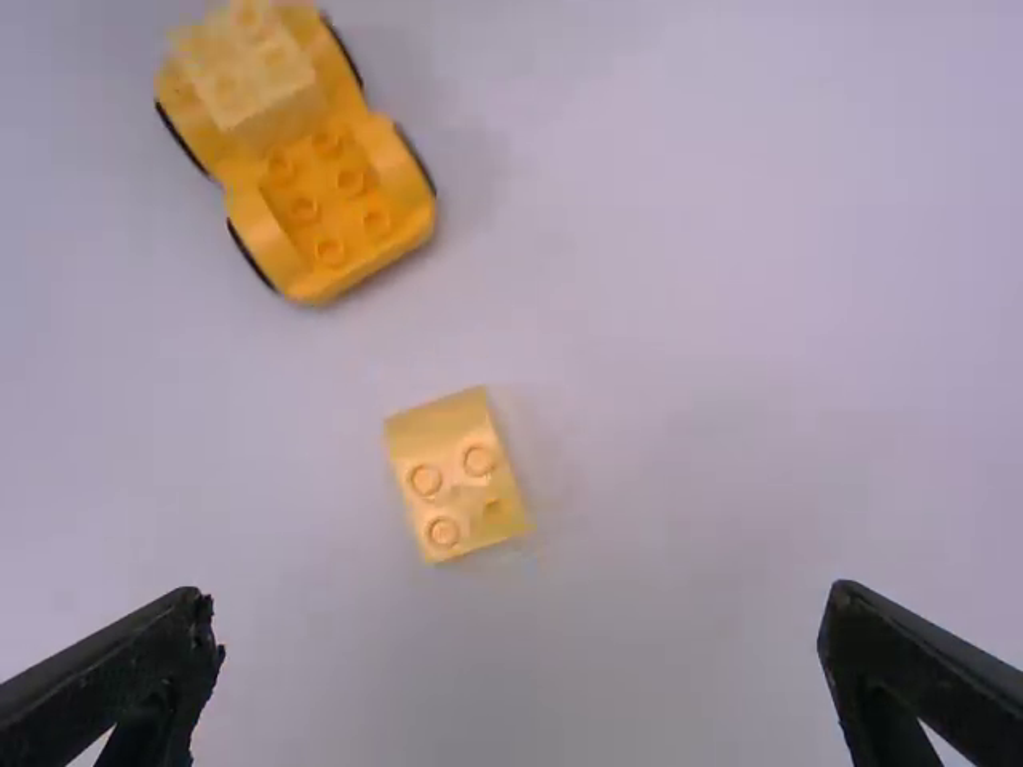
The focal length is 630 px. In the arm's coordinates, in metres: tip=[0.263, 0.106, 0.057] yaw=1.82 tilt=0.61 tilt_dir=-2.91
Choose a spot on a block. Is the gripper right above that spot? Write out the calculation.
Block: at (459, 475)
Spot straight below the gripper: (516, 555)
Error right in the picture ≈ -0.015 m
Error up in the picture ≈ 0.023 m
Picture right, in the arm's axes = (cos(yaw), sin(yaw)) = (cos(1.82), sin(1.82)) = (-0.247, 0.969)
Picture up, in the arm's axes = (-sin(yaw), cos(yaw)) = (-0.969, -0.247)
Move = error right × picture right + error up × picture up = -0.015 × (-0.247, 0.969) + 0.023 × (-0.969, -0.247) = (-0.019, -0.020) m
New position = tip + move = (0.263, 0.106) + (-0.019, -0.020) = (0.244, 0.086) m
Distance to move = √((-0.019)² + (-0.020)²) = 0.028 m
Lined up (within 0.02 m)? 0.028 ≥ 0.02, so no
